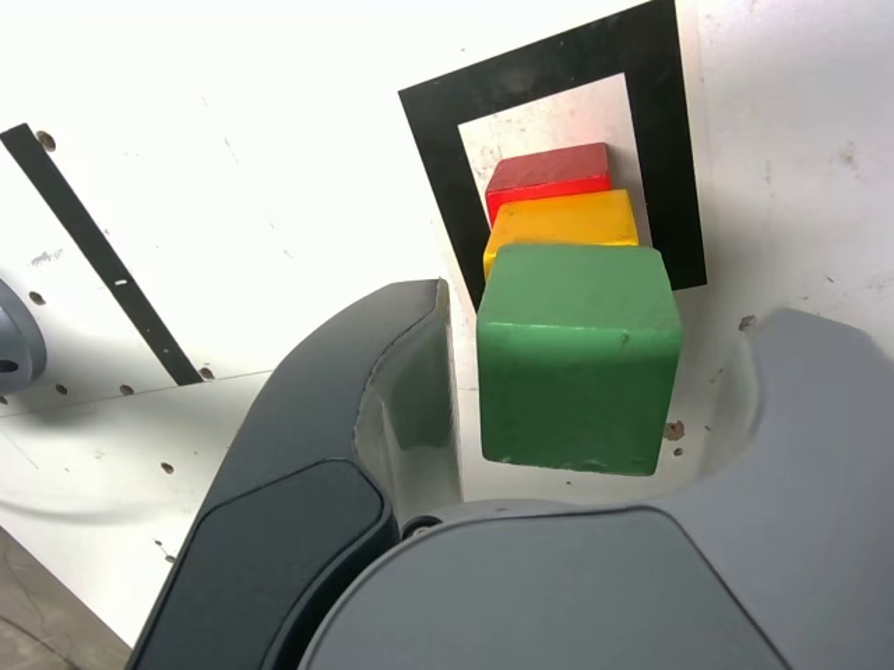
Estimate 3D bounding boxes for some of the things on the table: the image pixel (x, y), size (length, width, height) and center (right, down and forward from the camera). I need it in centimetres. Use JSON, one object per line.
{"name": "red block", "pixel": [581, 169], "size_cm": [3.9, 1.1, 3.9], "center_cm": [3.6, -5.8, 19.0]}

